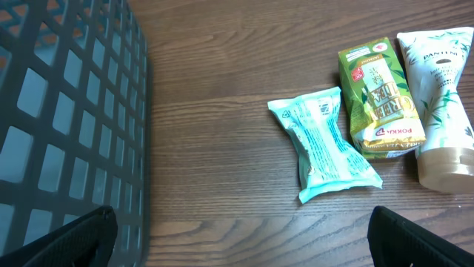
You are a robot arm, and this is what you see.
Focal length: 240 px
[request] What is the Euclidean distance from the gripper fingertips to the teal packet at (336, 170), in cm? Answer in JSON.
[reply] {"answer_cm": 17.4}
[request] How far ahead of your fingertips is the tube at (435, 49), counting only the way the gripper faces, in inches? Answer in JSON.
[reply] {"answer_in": 8.6}
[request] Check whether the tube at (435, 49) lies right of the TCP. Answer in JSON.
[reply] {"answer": true}
